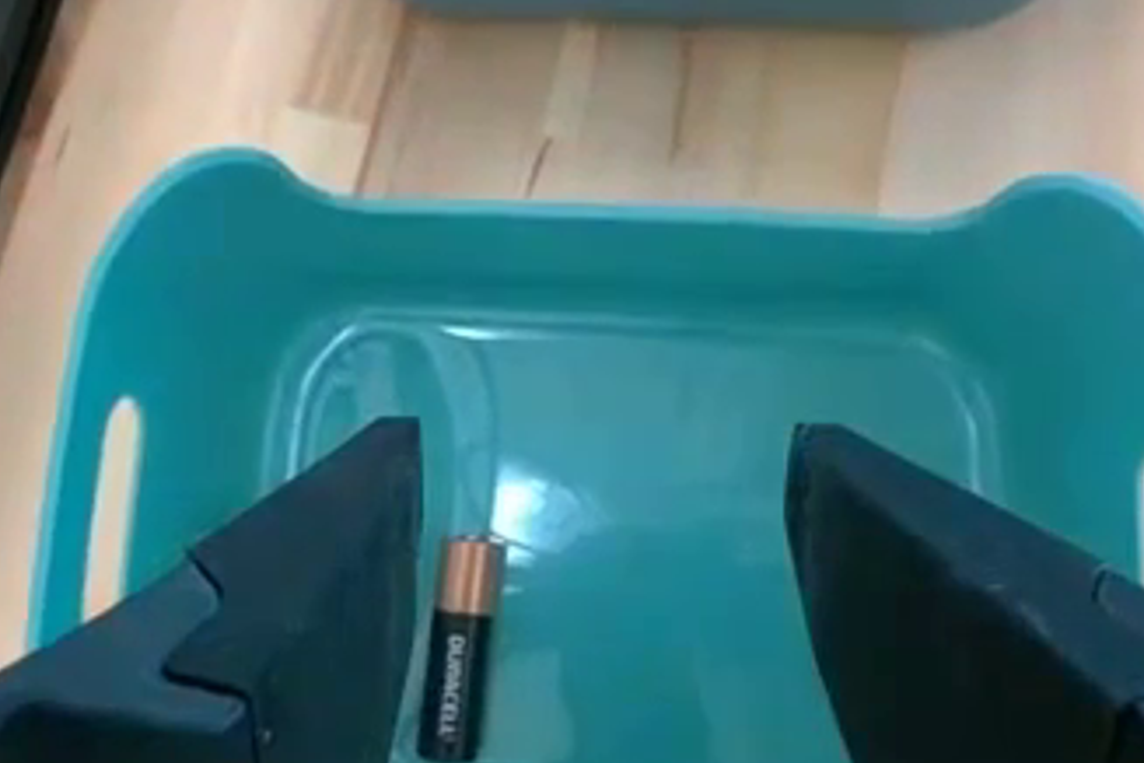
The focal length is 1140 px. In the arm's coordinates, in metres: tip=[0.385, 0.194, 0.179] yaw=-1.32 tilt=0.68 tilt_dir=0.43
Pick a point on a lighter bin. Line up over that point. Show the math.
Lighter bin: at (173, 372)
Spot straight below the gripper: (664, 579)
Offset right in the image ≈ -0.099 m
Offset up in the image ≈ 0.041 m
Image right, in the arm's axes = (cos(yaw), sin(yaw)) = (cos(-1.32), sin(-1.32)) = (0.248, -0.969)
Image up, in the arm's axes = (-sin(yaw), cos(yaw)) = (0.969, 0.248)
Move = offset right * image right + offset up * image up = -0.099 * (0.248, -0.969) + 0.041 * (0.969, 0.248) = (0.015, 0.106) m
Target = tip + move = (0.385, 0.194) + (0.015, 0.106) = (0.400, 0.300) m
Distance to move = sqrt(0.015^2 + 0.106^2) = 0.107 m
Lined up already (within 0.02 m)? 0.107 >= 0.02, so no
